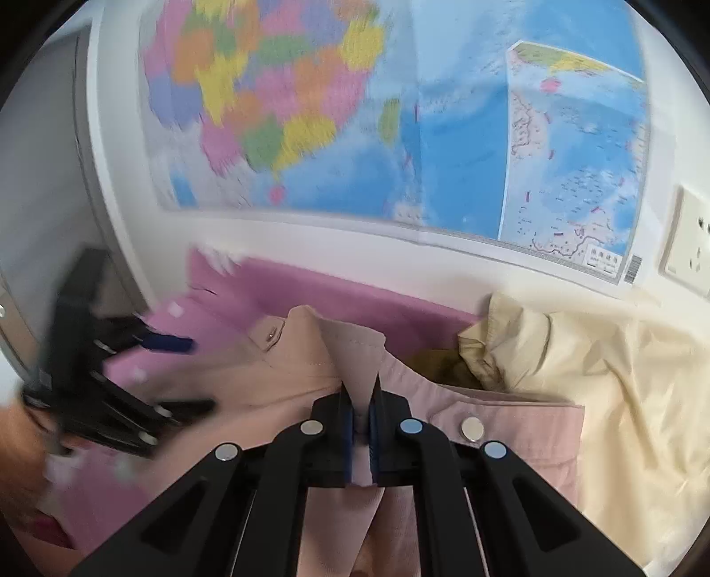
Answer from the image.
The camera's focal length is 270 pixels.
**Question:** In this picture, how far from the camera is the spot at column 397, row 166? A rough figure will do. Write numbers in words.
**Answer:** twenty-three centimetres

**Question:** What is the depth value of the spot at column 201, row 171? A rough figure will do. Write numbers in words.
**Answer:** forty centimetres

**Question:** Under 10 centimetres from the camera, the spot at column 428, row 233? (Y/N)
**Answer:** N

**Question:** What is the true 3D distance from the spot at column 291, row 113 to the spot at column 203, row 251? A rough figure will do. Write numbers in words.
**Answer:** thirty-eight centimetres

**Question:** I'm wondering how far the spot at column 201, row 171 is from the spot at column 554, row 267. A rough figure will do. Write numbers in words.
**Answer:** fifty-five centimetres

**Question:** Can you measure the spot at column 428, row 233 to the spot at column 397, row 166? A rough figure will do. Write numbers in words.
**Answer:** seven centimetres

